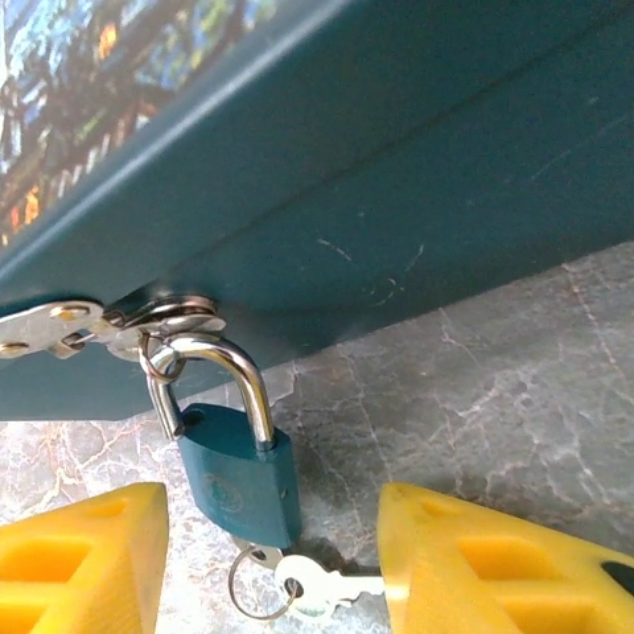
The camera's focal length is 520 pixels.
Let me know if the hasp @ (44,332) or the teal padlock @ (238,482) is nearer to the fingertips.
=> The teal padlock.
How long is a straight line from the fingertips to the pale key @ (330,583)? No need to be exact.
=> Approx. 27 millimetres.
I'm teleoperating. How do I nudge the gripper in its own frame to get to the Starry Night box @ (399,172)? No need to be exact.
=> Right by 13 millimetres / up by 62 millimetres / back by 12 millimetres.
